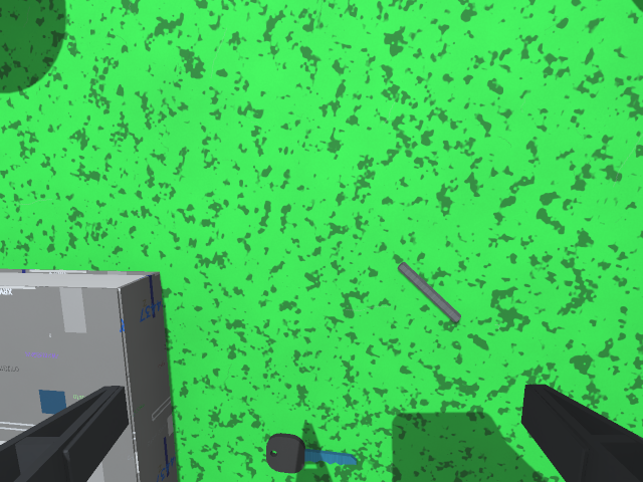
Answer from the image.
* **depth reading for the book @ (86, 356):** 0.186 meters.
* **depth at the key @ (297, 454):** 0.212 meters.
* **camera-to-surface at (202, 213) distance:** 0.202 meters.
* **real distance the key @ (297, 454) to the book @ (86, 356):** 0.119 meters.
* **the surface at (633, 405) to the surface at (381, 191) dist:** 0.156 meters.
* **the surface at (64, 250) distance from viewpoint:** 0.218 meters.
